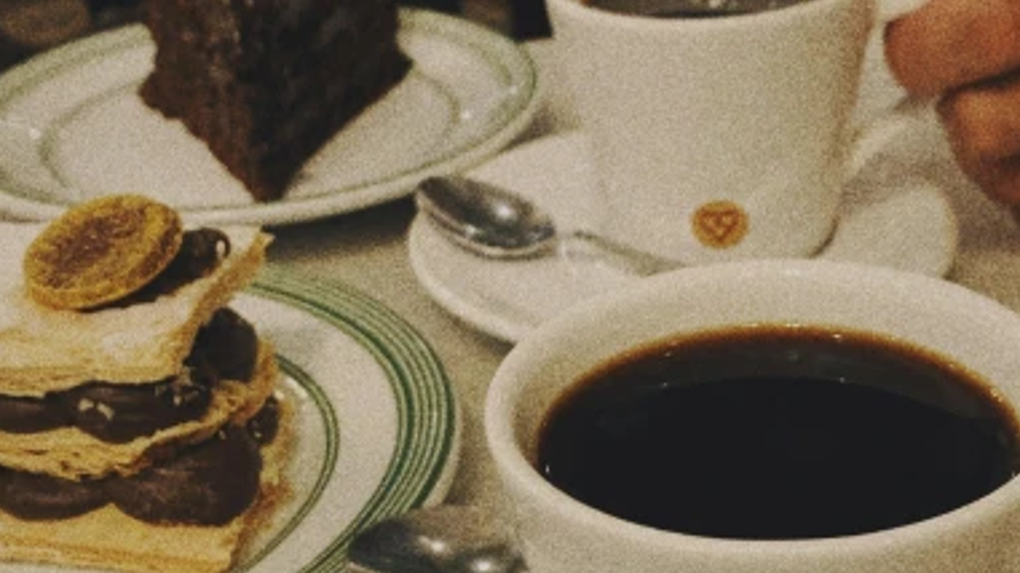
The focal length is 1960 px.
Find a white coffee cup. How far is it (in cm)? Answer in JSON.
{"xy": [718, 87], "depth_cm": 45.5}
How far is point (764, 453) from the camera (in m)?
0.336
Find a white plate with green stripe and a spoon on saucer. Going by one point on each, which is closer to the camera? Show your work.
White plate with green stripe: pixel (159, 156), depth: about 58.9 cm
Spoon on saucer: pixel (518, 226), depth: about 49.2 cm
Compare the depths: 49.2 < 58.9
Closer: spoon on saucer
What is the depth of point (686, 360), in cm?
35.0
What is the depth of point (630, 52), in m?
0.454
